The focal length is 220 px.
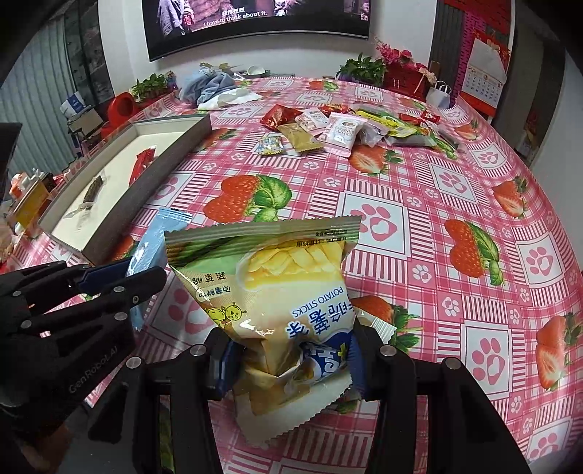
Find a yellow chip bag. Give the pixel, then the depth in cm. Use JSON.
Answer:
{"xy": [277, 292], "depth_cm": 8.7}

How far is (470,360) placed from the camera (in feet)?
0.41

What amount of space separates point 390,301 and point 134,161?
41.0cm

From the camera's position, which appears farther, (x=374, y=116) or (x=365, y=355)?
(x=374, y=116)

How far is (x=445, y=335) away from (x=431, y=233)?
10.5 cm

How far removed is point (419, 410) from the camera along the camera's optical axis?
0.357 feet

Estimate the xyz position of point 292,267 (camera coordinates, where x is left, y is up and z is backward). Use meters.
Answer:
(0.000, -0.008, -0.095)

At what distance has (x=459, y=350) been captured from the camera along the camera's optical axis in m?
0.13

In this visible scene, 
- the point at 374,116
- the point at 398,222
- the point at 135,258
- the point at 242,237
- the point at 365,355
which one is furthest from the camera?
the point at 374,116

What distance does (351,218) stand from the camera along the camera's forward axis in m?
0.11

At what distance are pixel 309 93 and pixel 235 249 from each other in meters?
0.53

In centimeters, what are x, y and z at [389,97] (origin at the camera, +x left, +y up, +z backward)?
(-25.9, 41.0, -46.6)

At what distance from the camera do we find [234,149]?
286 mm

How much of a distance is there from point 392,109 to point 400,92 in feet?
3.59

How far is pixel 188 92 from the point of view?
386 millimetres

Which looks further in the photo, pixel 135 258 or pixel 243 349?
pixel 135 258

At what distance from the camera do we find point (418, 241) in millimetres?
194

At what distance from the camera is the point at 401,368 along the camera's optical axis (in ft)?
0.21
